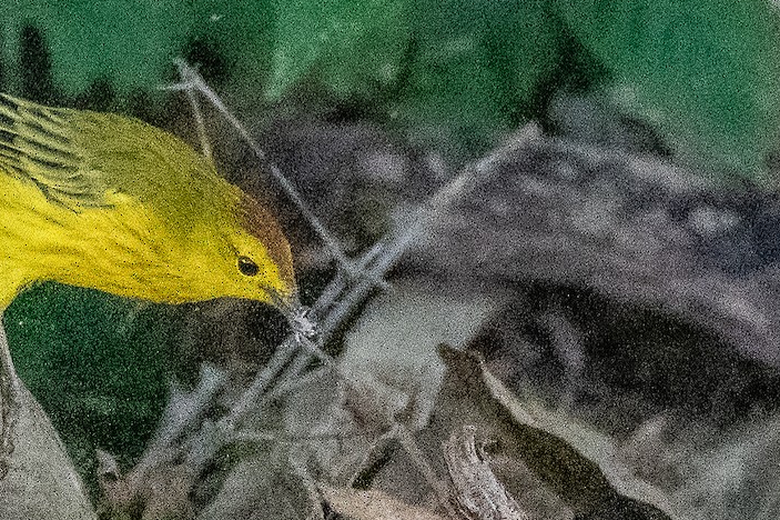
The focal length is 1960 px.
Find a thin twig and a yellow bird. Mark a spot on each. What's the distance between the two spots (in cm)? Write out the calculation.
Thin twig: at (332, 296), depth ≈ 46.3 cm
Yellow bird: at (78, 197), depth ≈ 40.6 cm
Difference in the image plane ≈ 6.3 cm
Depth difference = 46.3 - 40.6 = 5.7 cm
Straight-line distance = sqrt(difference in the image plane^2 + depth difference^2) = sqrt(6.3^2 + 5.7^2) = 8.5 cm
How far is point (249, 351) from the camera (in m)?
0.455
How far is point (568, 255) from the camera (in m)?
0.463
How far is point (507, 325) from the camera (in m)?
0.469
